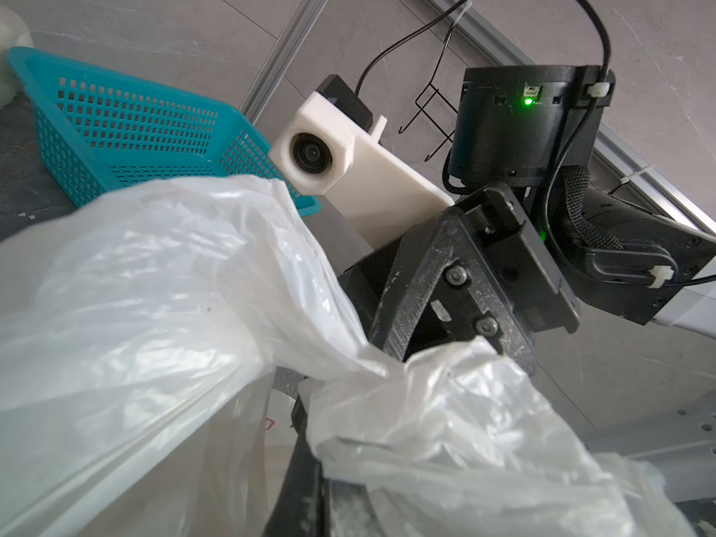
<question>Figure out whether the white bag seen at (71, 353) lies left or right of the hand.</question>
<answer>Left, as far as I can tell.</answer>
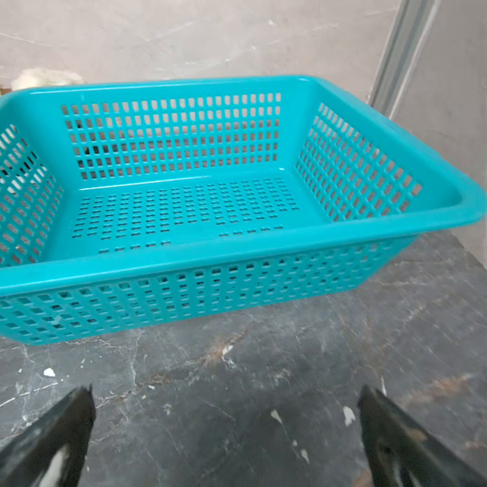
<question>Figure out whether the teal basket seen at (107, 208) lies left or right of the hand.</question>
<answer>Left, as far as I can tell.</answer>
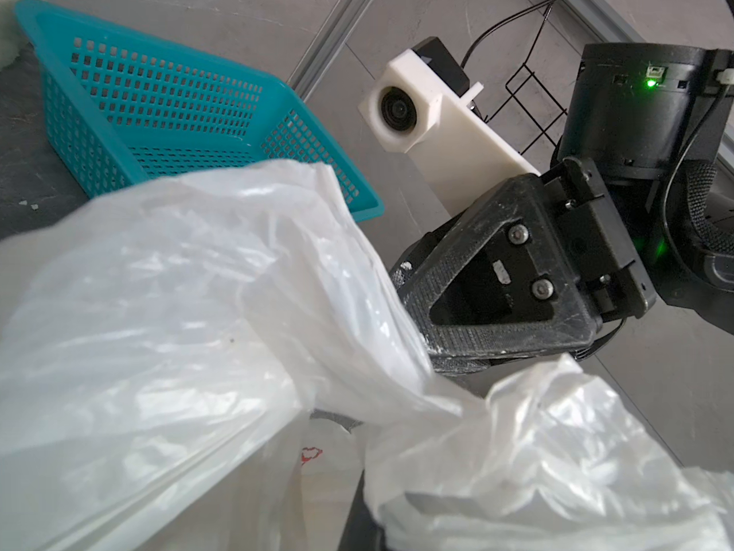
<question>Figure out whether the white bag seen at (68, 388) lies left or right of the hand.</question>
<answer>Left, as far as I can tell.</answer>
